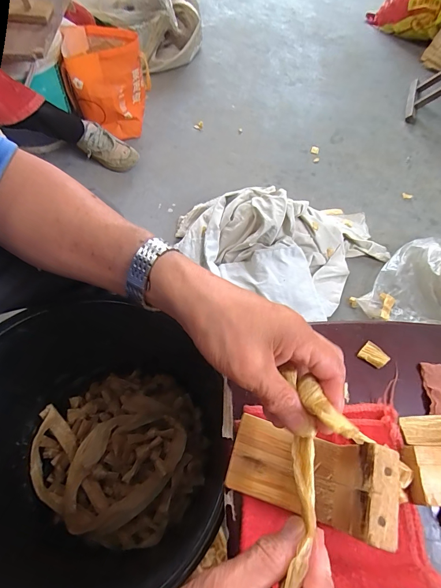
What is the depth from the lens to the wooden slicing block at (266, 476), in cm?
24.7
